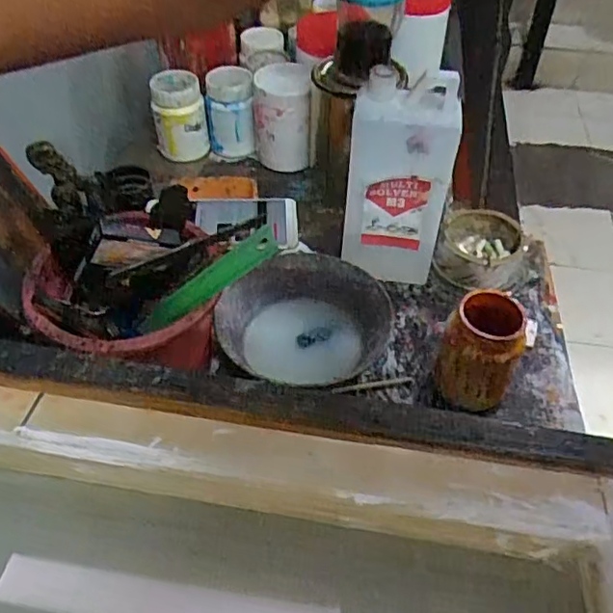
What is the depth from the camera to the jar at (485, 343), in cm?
53.0
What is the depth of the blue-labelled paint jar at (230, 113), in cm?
79.7
